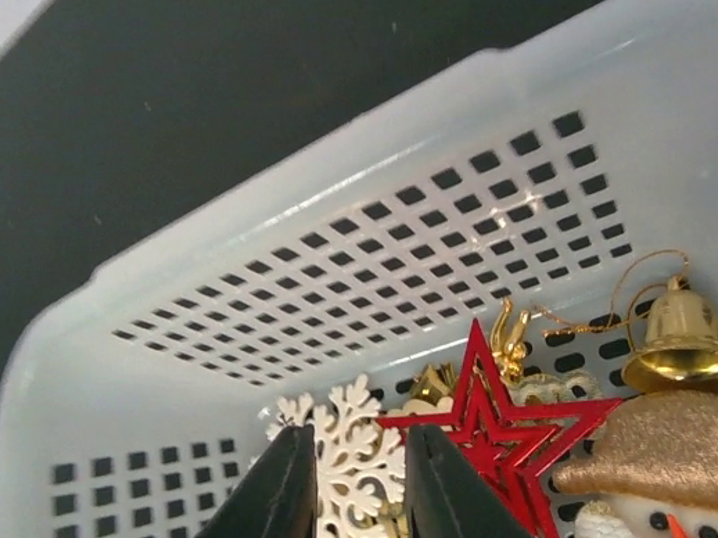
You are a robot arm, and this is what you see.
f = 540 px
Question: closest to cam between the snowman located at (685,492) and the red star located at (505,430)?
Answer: That's the snowman.

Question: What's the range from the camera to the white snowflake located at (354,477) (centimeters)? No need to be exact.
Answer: It's about 21 centimeters away.

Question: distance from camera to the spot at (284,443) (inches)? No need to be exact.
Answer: Roughly 3 inches from the viewpoint.

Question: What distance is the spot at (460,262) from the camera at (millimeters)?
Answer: Roughly 178 millimeters.

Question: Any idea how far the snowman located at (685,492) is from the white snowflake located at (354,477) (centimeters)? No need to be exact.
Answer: It's about 11 centimeters.

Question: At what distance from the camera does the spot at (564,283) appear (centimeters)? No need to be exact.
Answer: I'd estimate 19 centimeters.

